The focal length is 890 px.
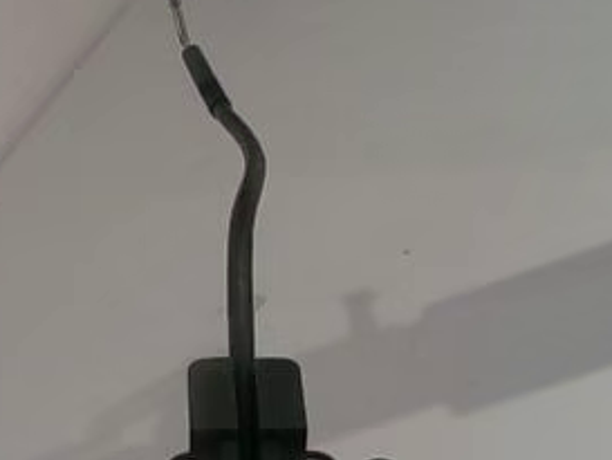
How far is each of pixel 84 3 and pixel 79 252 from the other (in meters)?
0.427

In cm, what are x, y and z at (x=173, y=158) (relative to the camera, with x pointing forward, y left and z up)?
(62.5, 9.4, 5.0)

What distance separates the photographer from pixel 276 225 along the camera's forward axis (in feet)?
1.678

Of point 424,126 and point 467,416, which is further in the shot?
point 424,126

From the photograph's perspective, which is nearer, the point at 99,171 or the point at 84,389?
the point at 84,389

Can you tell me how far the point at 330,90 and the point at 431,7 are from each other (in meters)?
0.109

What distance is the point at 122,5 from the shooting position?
0.946 m

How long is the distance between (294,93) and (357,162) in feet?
0.380

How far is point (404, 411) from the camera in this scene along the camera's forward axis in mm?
376

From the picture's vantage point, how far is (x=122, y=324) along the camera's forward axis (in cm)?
48.4

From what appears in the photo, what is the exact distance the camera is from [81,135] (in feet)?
2.348

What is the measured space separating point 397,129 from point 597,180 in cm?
13.6

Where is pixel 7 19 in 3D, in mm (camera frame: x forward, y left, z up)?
(791, 269, 190)

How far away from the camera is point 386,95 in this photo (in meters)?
0.588

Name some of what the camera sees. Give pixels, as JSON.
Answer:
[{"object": "data cable", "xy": [240, 232]}]

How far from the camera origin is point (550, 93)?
530mm

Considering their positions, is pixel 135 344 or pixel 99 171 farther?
pixel 99 171

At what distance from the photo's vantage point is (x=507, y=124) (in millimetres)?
520
